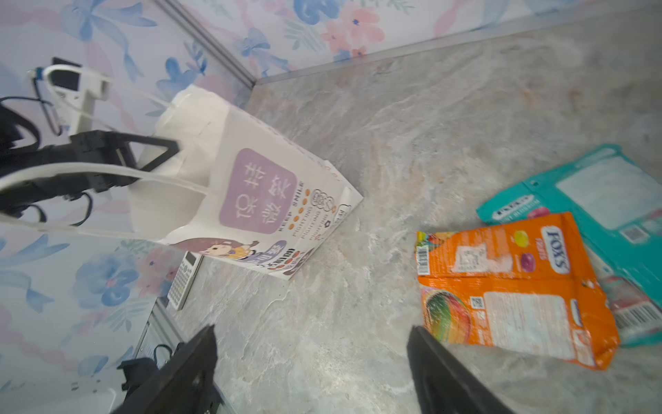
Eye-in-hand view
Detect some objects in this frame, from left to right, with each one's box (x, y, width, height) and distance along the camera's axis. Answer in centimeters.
- white remote control: [167, 252, 36, 58], 66.0 cm
- orange snack bag: [416, 213, 203, 156], 23.6 cm

